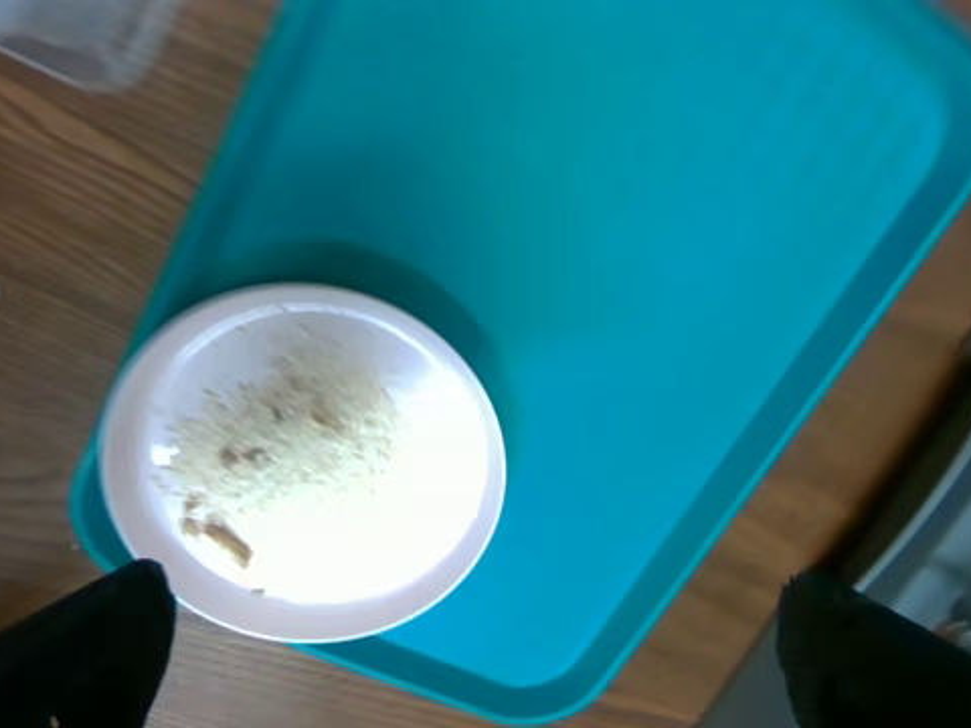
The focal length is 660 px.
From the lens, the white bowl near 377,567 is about 13.3 in away.
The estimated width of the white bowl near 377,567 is 7.2 in.
